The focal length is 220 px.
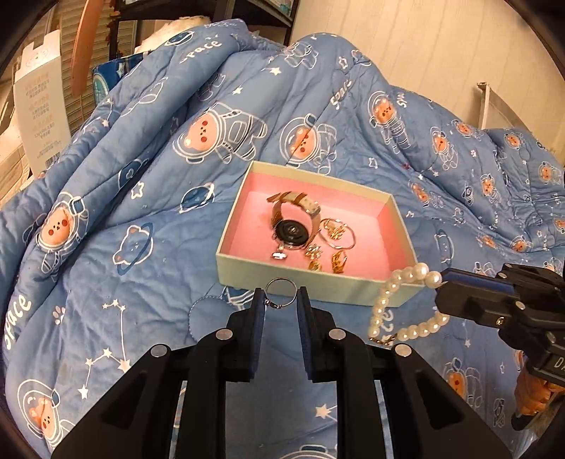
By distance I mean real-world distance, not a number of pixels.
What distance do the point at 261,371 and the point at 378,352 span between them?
119mm

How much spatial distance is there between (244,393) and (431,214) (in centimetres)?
44.9

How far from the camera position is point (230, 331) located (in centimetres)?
7.9

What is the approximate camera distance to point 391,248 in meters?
0.26

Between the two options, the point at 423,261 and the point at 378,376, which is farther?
the point at 423,261

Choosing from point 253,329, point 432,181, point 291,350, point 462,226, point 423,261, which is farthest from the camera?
point 432,181

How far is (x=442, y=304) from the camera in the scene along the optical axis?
0.08m

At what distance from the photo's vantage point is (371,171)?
1.197 feet

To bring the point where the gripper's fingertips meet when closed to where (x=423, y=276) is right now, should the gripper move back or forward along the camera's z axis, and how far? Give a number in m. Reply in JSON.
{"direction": "back", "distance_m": 0.035}

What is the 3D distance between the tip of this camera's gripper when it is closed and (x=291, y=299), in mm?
77

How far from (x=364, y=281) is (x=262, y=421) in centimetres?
14.6

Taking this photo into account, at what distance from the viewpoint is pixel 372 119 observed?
33.4 centimetres

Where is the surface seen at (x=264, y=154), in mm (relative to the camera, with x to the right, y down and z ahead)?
(-24, -114, 281)

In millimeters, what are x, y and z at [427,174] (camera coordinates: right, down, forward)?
(347, -149, 415)

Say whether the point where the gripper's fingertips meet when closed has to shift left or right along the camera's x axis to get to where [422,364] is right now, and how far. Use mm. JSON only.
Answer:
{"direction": "right", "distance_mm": 49}

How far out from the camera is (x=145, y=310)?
15.9 centimetres

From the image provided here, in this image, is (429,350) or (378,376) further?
(429,350)

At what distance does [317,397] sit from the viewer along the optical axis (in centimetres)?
14.3

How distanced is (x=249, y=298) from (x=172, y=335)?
80 millimetres

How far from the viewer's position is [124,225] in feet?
0.68

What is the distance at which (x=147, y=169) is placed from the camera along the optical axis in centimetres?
21.9

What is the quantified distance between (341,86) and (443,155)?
306mm

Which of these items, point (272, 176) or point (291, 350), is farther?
point (272, 176)

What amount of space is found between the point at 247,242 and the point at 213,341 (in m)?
0.17

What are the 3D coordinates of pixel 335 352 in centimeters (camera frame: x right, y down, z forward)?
(2.0, 4.3, 7.1)

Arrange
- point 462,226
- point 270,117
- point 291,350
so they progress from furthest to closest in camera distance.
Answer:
point 462,226 → point 270,117 → point 291,350

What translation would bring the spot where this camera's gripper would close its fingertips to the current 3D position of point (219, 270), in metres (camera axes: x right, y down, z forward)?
(-0.054, -0.006, 0.050)
